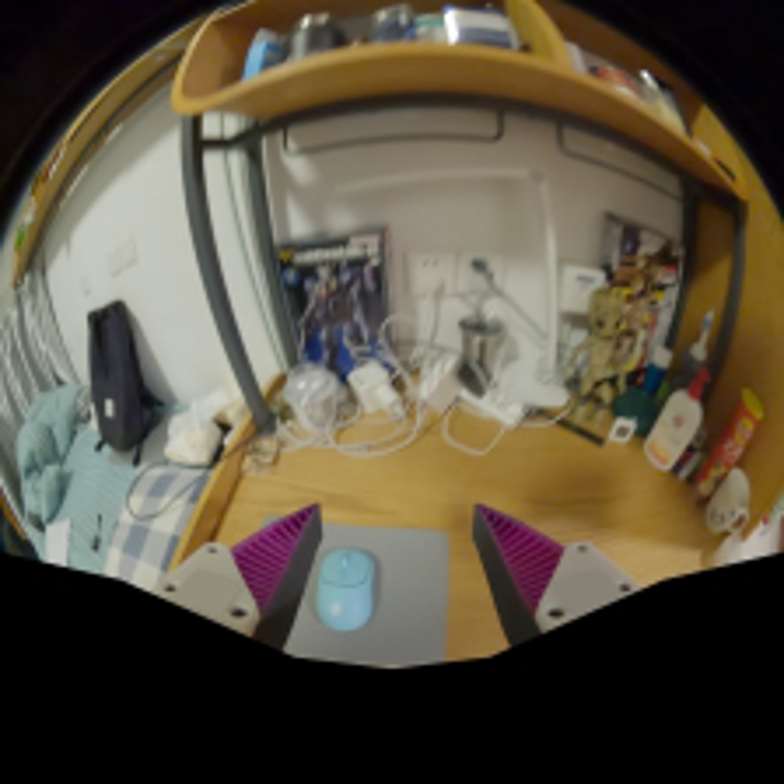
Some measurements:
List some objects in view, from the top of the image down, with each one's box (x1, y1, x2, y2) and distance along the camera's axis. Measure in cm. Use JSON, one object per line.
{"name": "wooden mannequin figure", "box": [567, 287, 637, 424], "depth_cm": 44.8}
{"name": "white cable", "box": [410, 287, 441, 371], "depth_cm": 63.5}
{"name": "white power adapter", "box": [346, 360, 406, 420], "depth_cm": 53.7}
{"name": "gray mouse pad", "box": [284, 525, 448, 668], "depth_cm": 27.2}
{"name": "blue computer mouse", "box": [315, 550, 374, 630], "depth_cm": 28.3}

